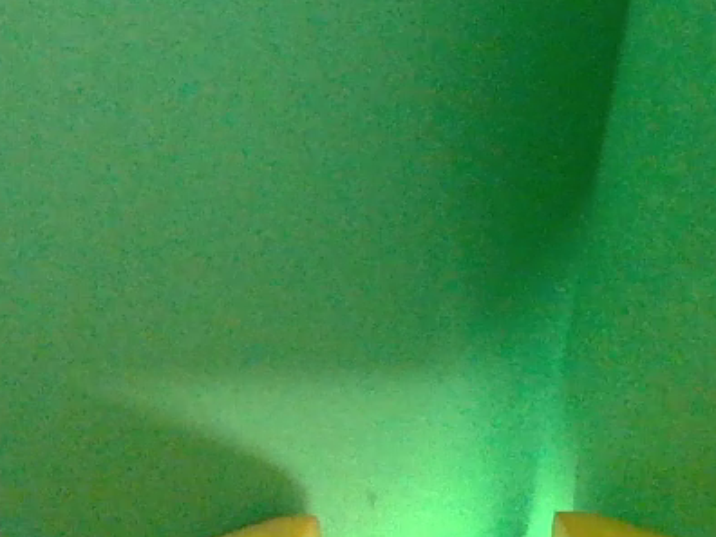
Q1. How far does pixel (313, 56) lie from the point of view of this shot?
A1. Close to 6.2 cm.

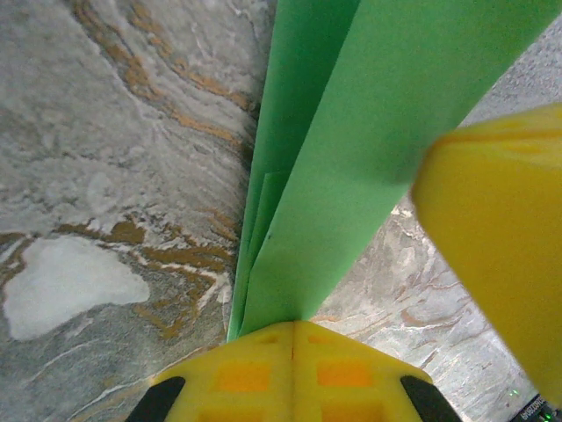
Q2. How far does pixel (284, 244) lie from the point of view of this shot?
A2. Close to 7.6 cm.

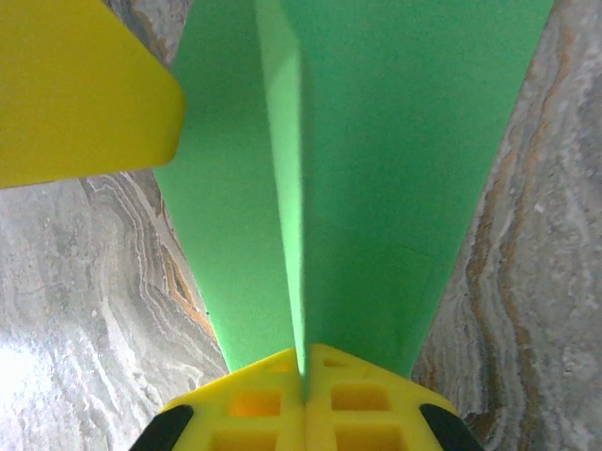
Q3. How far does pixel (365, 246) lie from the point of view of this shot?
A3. Close to 9.4 cm.

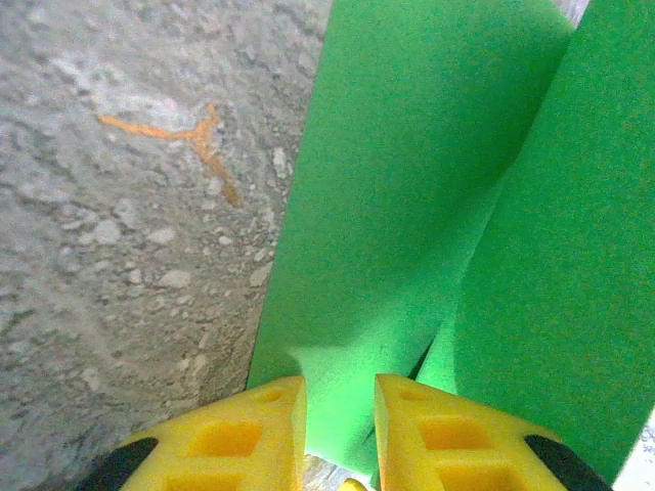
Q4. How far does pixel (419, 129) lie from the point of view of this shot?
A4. Close to 7.6 cm.

